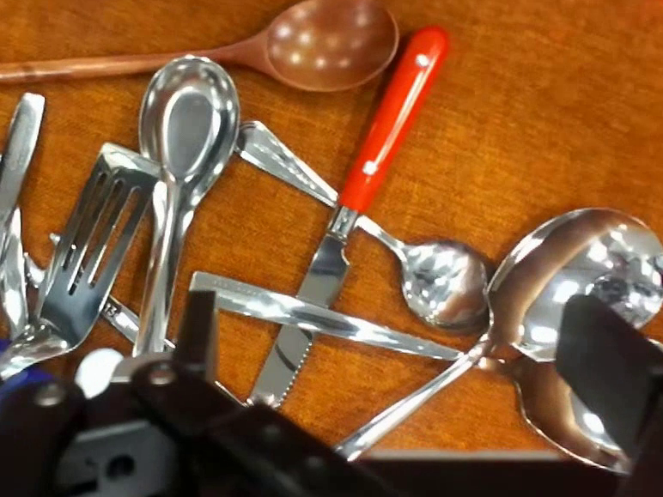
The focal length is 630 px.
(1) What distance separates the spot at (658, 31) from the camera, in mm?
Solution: 290 mm
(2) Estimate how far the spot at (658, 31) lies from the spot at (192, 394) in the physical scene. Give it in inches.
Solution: 10.8 in
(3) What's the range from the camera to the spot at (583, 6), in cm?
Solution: 28.8 cm
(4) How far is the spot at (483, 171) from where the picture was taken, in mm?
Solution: 291 mm
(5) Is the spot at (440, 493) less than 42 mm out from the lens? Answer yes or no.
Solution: no
